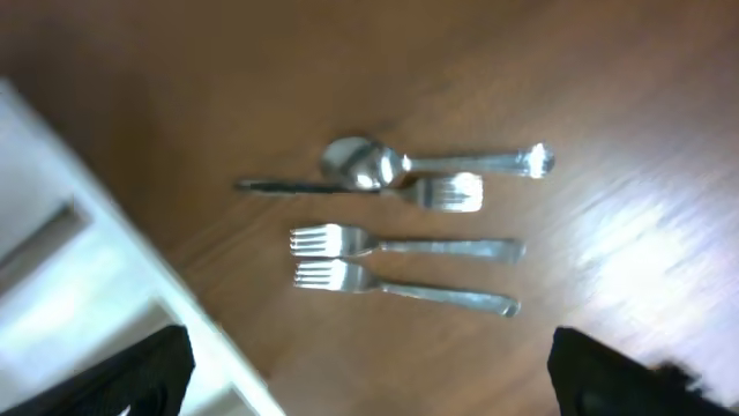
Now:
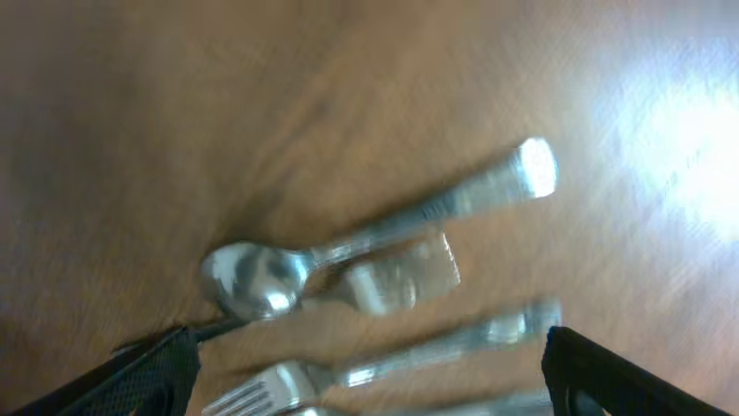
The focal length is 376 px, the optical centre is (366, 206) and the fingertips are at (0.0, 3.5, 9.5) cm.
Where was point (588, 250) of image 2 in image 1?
[551, 217]
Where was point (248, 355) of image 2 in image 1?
[326, 213]
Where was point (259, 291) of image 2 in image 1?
[356, 173]
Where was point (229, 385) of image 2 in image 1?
[305, 225]
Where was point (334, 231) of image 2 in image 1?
[420, 155]
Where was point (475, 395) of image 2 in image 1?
[457, 286]
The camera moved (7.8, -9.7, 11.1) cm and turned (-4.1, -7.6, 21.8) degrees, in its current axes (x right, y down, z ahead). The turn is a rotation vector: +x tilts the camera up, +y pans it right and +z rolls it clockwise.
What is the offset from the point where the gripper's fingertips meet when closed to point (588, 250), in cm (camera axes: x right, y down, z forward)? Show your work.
In image 1: (551, 217)
Lens distortion: small
Without the rotation = (551, 217) rotated by (4.1, 7.6, -21.8) degrees = (603, 105)
Shift in y = 105 - 250 = -145 px
Pixels from centre = 105 - 206 = -101 px
Depth = (focal length · move down - pixels from centre · move ahead) / shift = (376 · (-9.7) - (-101) · 11.1) / (-145) = (-3647.2 - (-1121.1)) / (-145) = -2526.1 / (-145) = 17.4 cm
Right of the camera = (x - centre x) · depth / focal length = (588 - 366) · 17.4 / 376 = 10.3 cm
Down from the camera = (y - centre y) · depth / focal length = (250 - 206) · 17.4 / 376 = 2.0 cm
From the fingertips = (right, down, depth) - fingertips = (10.3, 2.0, 17.4) - (0.0, 3.5, 9.5) = (10.3, -1.5, 7.9) cm
Between the fingers? no
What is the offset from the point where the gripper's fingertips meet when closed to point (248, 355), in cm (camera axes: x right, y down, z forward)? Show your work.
In image 1: (326, 213)
Lens distortion: small
Without the rotation = (326, 213) rotated by (4.1, 7.6, -21.8) degrees = (375, 192)
Shift in y = 192 - 355 = -163 px
Pixels from centre = 192 - 206 = -14 px
Depth = (focal length · move down - pixels from centre · move ahead) / shift = (376 · (-9.7) - (-14) · 11.1) / (-163) = (-3647.2 - (-155.4)) / (-163) = -3491.8 / (-163) = 21.4 cm
Right of the camera = (x - centre x) · depth / focal length = (248 - 366) · 21.4 / 376 = -6.7 cm
Down from the camera = (y - centre y) · depth / focal length = (355 - 206) · 21.4 / 376 = 8.5 cm
From the fingertips = (right, down, depth) - fingertips = (-6.7, 8.5, 21.4) - (0.0, 3.5, 9.5) = (-6.7, 5.0, 11.9) cm
Between the fingers? no
